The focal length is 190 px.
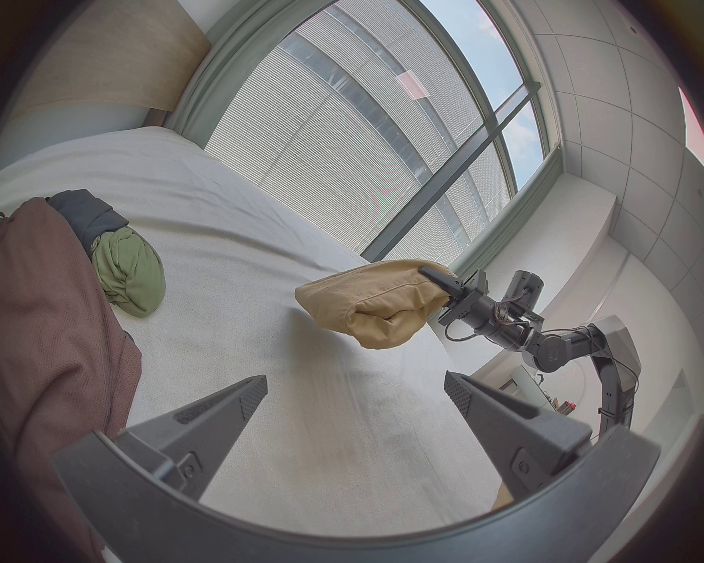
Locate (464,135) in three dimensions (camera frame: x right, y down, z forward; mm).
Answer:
(924, -1206, 1171)

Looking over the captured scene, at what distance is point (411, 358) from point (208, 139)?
1391 mm

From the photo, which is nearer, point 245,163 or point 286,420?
point 286,420

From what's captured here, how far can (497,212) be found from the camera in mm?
1659

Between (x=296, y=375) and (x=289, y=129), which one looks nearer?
(x=296, y=375)

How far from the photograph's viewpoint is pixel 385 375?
44.6cm

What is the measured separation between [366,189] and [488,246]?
54.54 inches

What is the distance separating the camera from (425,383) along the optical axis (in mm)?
556

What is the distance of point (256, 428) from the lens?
0.18 m

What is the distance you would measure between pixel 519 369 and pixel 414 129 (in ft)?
8.24

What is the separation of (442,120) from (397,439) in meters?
1.79

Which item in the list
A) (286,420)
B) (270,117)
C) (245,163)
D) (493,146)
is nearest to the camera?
(286,420)

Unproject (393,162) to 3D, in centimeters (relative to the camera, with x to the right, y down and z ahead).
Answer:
(28.9, -83.4, 117.7)

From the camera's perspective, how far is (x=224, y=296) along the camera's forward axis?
0.939 feet

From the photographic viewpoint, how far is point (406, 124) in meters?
1.03

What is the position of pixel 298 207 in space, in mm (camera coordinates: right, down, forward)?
(-351, -486, 1168)

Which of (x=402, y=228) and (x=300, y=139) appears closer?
(x=300, y=139)

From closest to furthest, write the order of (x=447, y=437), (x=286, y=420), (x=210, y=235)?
1. (x=286, y=420)
2. (x=210, y=235)
3. (x=447, y=437)

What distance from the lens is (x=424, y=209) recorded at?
1.34m

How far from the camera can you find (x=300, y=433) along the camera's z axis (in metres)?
0.21

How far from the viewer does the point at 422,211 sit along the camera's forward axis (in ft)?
4.40

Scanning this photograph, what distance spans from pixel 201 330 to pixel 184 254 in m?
0.16

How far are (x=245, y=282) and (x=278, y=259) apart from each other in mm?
164
